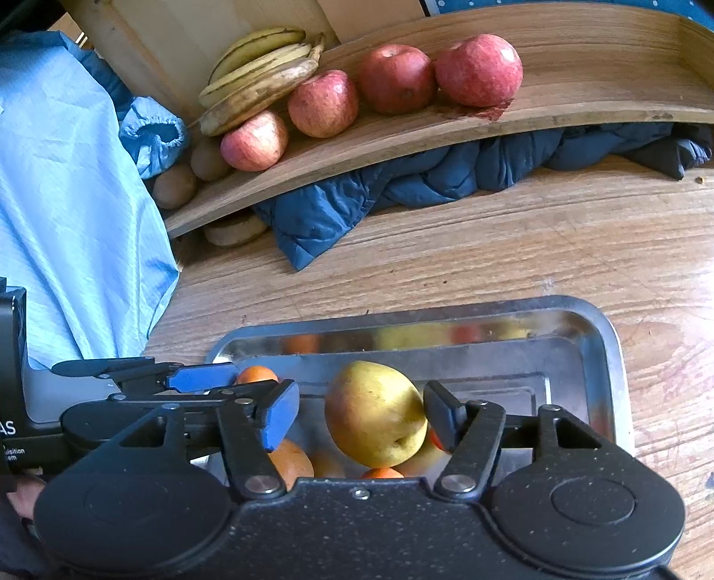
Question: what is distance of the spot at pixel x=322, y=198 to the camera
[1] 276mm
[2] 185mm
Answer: 1

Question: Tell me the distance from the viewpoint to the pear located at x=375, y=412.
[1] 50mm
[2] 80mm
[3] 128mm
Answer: 3

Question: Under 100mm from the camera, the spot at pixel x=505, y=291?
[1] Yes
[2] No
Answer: 2

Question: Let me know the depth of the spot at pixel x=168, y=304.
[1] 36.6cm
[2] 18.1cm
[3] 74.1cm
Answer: 1

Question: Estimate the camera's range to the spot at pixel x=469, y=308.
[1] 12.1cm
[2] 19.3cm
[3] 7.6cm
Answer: 2

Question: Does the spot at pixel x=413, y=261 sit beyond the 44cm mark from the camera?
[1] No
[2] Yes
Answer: 1

